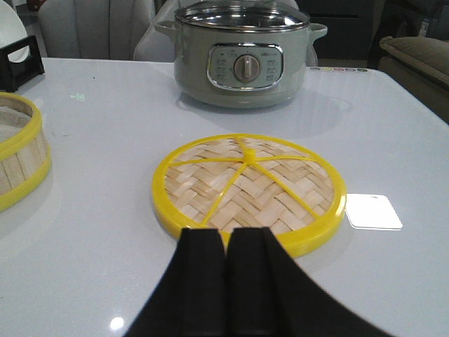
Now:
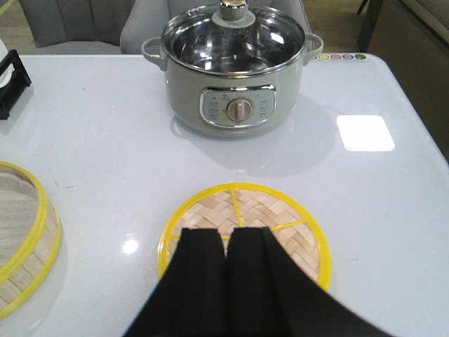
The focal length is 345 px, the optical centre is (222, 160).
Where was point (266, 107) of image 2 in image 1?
[273, 68]
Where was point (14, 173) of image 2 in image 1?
[12, 107]
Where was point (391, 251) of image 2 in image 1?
[414, 194]
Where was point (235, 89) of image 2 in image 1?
[243, 44]
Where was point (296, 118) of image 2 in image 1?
[302, 102]
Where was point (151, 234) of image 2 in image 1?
[147, 172]
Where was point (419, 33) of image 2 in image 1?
[416, 82]
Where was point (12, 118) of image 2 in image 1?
[19, 91]
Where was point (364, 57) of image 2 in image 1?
[366, 70]
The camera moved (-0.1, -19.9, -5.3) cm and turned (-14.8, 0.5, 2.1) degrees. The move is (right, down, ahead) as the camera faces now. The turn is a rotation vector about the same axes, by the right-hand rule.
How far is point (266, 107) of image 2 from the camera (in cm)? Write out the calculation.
Match in image 1: (273, 68)
Lens distortion: small
Without the rotation = (273, 68) rotated by (14.8, -0.5, -2.1) degrees = (270, -39)
Disparity in y = -39 − 107 = -146 px
Pixels from centre = -39 − 160 = -199 px
Depth = (focal length × move down − pixels from centre × move ahead) / disparity = (345 × (-19.9) − (-199) × (-5.3)) / (-146) = (-6865.5 − 1054.7) / (-146) = -7920.2 / (-146) = 54.2 cm
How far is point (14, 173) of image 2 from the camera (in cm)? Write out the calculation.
Match in image 1: (12, 107)
Lens distortion: small
Without the rotation = (12, 107) rotated by (14.8, -0.5, -2.1) degrees = (-12, 18)
Disparity in y = 18 − 173 = -155 px
Pixels from centre = 18 − 160 = -142 px
Depth = (focal length × move down − pixels from centre × move ahead) / disparity = (345 × (-19.9) − (-142) × (-5.3)) / (-155) = (-6865.5 − 752.6) / (-155) = -7618.1 / (-155) = 49.1 cm
